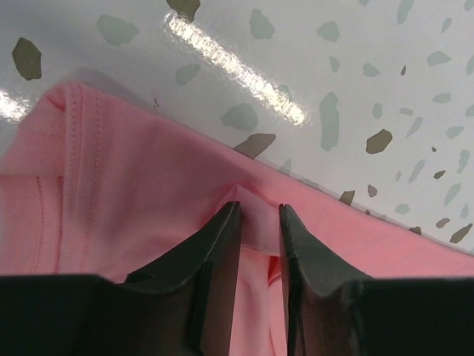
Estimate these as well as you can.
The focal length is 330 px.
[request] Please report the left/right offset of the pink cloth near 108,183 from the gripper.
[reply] left 5.8 centimeters
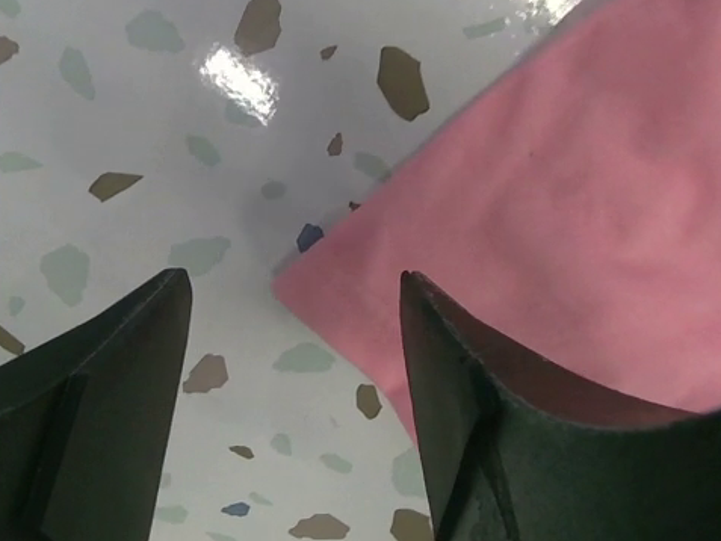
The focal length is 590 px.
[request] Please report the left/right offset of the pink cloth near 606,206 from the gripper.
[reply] right 8.7 centimeters
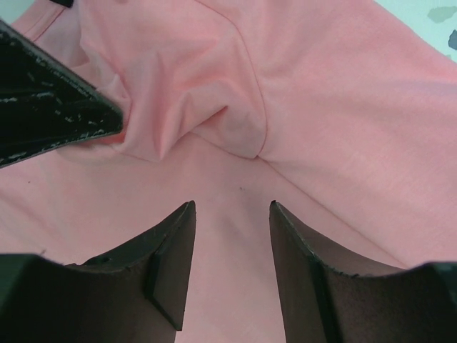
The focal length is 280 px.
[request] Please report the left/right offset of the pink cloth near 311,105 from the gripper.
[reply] right 5.2 centimeters
